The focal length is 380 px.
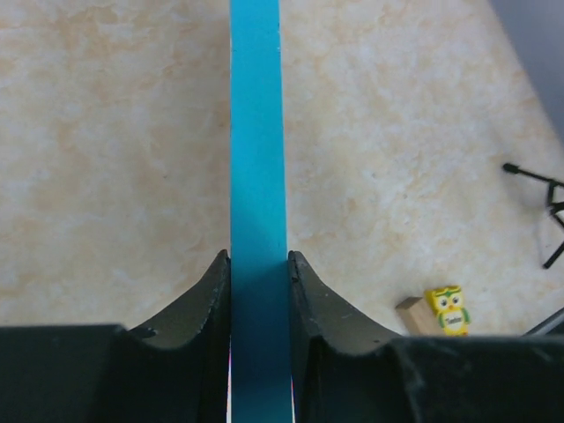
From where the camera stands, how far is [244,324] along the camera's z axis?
12.8cm

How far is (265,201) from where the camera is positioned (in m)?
0.135

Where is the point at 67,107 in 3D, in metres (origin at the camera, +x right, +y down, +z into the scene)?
(-0.254, -0.122, 0.434)

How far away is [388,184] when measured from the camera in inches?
21.71

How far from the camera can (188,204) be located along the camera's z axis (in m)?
0.456

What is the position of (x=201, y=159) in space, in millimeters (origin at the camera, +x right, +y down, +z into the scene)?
(-102, -64, 472)

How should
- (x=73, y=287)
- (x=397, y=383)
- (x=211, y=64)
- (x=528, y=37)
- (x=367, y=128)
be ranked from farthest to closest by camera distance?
(x=528, y=37) > (x=367, y=128) > (x=211, y=64) > (x=73, y=287) > (x=397, y=383)

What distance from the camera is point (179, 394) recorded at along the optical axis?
56 millimetres

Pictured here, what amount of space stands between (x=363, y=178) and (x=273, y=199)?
1.392 ft

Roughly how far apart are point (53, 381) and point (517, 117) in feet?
2.529

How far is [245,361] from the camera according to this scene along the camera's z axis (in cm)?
12.6

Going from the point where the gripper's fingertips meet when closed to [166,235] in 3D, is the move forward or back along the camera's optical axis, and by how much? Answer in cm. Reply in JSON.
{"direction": "forward", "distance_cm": 29.3}

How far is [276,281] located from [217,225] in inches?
13.43

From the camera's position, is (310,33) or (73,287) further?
(310,33)

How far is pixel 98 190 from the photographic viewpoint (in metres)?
0.427

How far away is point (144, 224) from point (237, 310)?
0.341 m

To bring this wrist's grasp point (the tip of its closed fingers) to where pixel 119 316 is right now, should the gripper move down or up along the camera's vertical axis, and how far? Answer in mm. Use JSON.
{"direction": "down", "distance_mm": 96}

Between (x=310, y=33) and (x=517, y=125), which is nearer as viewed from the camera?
(x=310, y=33)

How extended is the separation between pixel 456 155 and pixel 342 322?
0.591 m

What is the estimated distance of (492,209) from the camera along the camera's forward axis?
1.973ft

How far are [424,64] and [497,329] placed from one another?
41.6 centimetres

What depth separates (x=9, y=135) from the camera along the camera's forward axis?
1.342ft

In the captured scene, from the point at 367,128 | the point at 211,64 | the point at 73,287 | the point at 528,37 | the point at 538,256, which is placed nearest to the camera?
the point at 73,287

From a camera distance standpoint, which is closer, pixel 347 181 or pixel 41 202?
pixel 41 202

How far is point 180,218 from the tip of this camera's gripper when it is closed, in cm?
32.3

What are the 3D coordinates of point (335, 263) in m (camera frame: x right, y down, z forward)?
(0.069, 0.068, 0.502)

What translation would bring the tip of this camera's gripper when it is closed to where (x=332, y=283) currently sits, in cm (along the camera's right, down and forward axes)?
(7.2, 7.3, 34.7)
